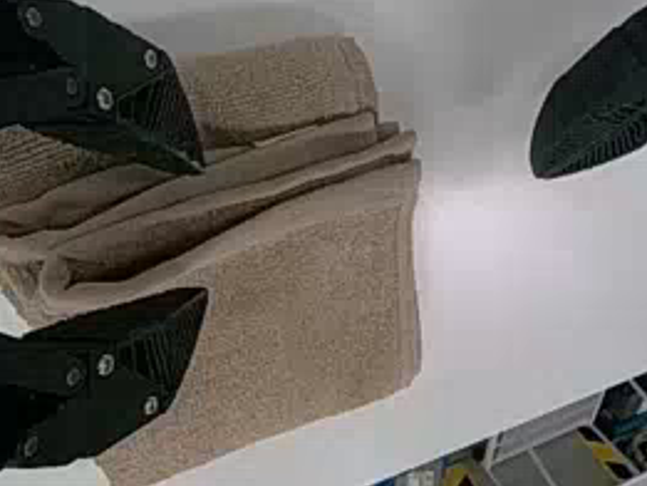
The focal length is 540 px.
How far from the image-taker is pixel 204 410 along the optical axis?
27.1 centimetres

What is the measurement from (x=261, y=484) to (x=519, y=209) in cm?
27.6

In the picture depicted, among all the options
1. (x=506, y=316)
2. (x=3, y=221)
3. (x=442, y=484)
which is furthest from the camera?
(x=442, y=484)

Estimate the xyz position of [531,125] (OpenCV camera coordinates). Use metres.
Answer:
(0.127, -0.072, 0.314)

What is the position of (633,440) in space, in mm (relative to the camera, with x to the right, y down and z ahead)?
(1344, 860, 2196)

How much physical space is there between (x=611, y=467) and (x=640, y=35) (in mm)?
2369

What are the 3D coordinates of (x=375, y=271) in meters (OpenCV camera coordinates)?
(0.028, 0.015, 0.279)

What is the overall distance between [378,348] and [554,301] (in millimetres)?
196

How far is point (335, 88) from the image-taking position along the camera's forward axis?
231 mm

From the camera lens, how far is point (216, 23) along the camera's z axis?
23.5cm

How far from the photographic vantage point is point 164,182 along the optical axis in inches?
8.85

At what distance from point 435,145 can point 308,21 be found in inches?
3.97

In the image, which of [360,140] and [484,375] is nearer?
[360,140]

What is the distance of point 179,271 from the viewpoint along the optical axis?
234 mm

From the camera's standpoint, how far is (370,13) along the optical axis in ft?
0.823

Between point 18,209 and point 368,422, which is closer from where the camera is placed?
point 18,209

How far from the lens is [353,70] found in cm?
23.2

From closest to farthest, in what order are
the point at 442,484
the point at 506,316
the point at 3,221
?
the point at 3,221 < the point at 506,316 < the point at 442,484

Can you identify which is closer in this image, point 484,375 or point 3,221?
point 3,221

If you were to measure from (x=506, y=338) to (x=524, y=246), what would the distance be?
0.293 feet

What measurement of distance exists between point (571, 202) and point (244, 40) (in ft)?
0.814

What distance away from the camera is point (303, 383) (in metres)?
0.287

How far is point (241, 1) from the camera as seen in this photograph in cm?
23.3
